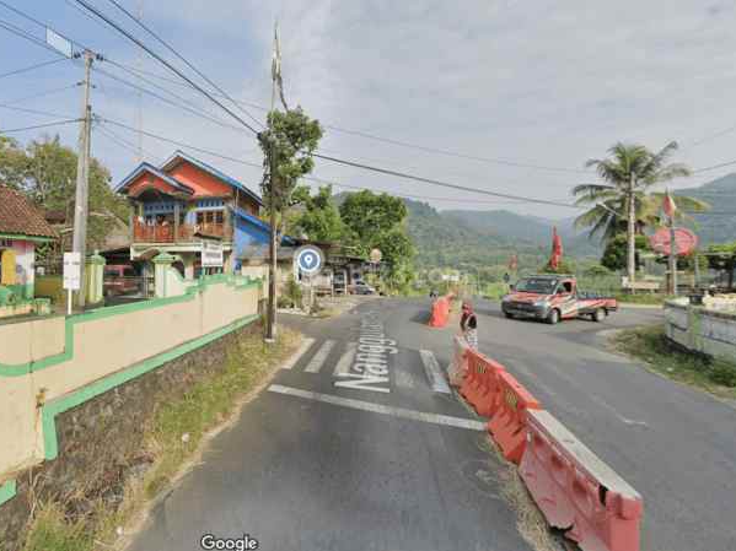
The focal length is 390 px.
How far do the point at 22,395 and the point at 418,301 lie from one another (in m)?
24.7

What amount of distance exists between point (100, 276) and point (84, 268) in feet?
9.16

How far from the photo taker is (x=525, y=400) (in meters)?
4.86

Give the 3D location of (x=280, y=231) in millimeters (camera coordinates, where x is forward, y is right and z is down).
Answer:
(25448, -5703, -2873)

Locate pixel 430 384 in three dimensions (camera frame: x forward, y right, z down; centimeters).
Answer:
(816, 129, 227)

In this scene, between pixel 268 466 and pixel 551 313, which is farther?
pixel 551 313

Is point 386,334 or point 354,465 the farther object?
point 386,334

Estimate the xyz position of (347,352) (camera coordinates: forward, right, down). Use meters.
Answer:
(10.94, -0.59, 2.16)

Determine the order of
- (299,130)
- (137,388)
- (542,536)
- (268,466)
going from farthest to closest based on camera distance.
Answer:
1. (299,130)
2. (137,388)
3. (268,466)
4. (542,536)

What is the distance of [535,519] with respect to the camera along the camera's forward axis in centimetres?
376

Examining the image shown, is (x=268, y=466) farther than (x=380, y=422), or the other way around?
(x=380, y=422)

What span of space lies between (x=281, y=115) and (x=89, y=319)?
21.6 meters

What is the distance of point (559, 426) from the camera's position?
4120 millimetres

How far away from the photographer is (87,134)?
12.9 metres

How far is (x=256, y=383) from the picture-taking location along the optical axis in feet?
27.1

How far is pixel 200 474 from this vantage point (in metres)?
4.58

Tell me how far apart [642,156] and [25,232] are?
121ft

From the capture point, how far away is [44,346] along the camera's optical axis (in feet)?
12.9

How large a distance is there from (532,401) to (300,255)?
35.3 feet

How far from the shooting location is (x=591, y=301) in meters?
17.2

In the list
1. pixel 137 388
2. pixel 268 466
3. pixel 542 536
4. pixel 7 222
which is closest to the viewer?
pixel 542 536

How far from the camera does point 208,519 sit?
12.2 feet

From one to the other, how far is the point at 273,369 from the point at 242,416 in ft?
9.40
